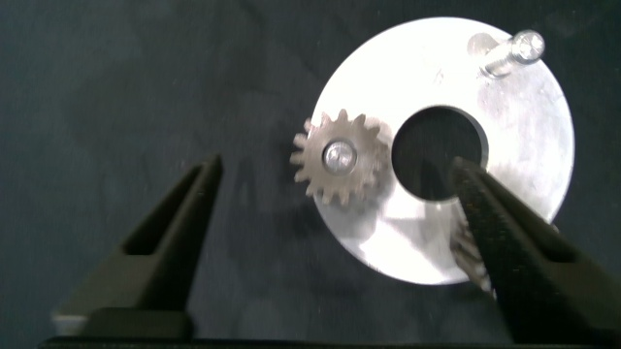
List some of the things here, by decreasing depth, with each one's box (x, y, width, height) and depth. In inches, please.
- metal gear: [449, 206, 46, 92]; 6.4 in
- round metal plate: [311, 17, 263, 267]; 6.4 in
- metal gear: [290, 110, 98, 96]; 6.0 in

